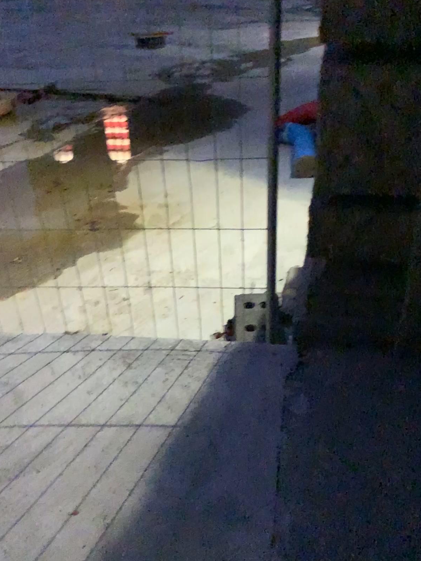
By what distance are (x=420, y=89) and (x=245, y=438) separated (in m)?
1.29

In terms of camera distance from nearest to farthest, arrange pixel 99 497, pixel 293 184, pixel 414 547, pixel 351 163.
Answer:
1. pixel 414 547
2. pixel 99 497
3. pixel 351 163
4. pixel 293 184

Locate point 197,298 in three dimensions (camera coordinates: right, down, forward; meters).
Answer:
(-0.07, 0.10, 3.07)

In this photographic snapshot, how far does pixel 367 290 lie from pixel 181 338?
3.39 ft

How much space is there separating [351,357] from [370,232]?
20.1 inches

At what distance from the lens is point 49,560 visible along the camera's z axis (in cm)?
157

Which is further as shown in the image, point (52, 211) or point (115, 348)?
point (52, 211)

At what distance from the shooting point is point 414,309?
2.16 meters

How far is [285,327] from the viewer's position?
2634mm

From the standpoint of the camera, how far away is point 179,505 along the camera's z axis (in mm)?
1686

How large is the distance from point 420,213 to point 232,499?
119 cm

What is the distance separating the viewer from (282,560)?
150cm

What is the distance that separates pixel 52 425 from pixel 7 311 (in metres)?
1.14

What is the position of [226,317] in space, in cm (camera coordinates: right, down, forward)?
(9, 20, 300)

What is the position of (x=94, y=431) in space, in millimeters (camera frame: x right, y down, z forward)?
(-408, 530, 1983)

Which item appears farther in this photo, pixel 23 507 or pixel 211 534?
pixel 23 507

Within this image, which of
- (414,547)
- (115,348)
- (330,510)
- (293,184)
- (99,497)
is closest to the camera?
(414,547)

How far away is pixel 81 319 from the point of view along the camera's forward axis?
9.77ft

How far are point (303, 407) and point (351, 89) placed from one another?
3.66ft

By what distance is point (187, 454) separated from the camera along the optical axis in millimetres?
1855

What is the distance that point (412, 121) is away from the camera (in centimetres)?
187

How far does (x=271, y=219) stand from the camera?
2.53m
